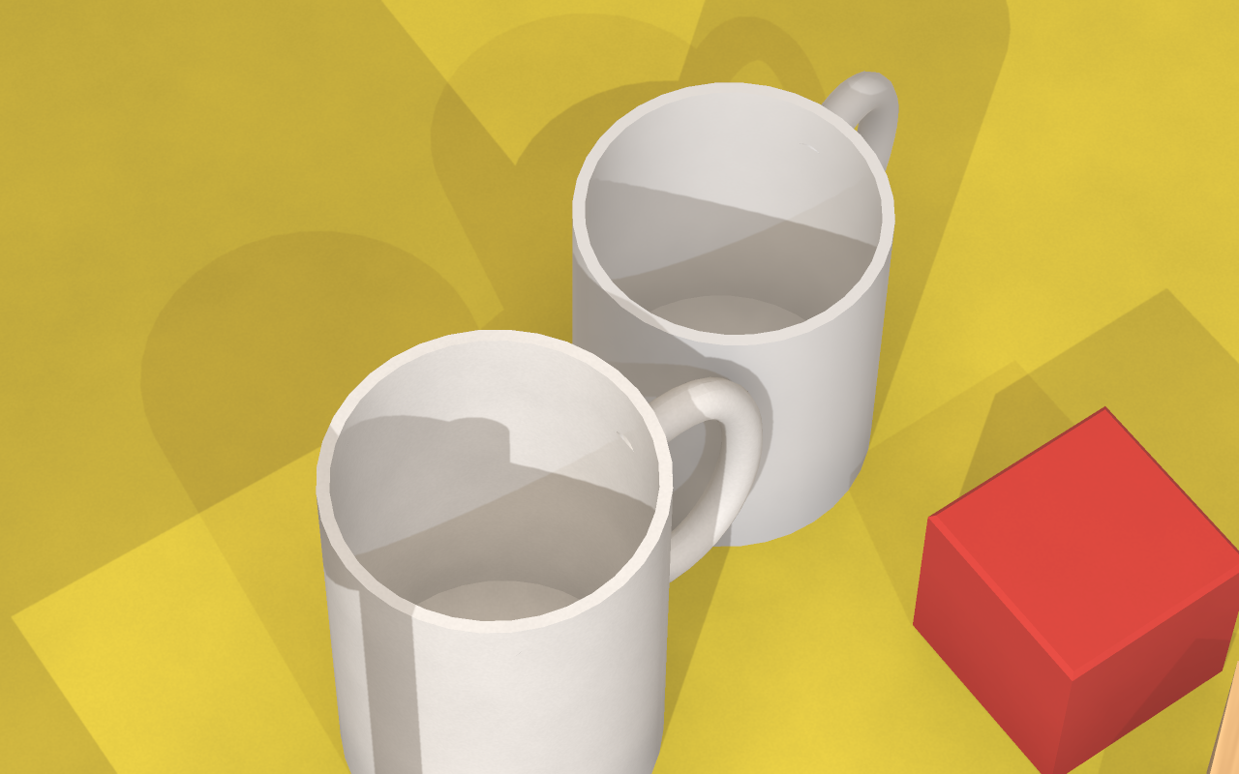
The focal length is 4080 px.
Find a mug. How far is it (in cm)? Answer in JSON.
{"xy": [746, 258], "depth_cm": 104.8}
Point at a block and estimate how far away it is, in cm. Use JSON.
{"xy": [1077, 593], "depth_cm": 95.7}
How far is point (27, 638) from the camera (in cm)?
101.0
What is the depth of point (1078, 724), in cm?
97.0
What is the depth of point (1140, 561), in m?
0.962
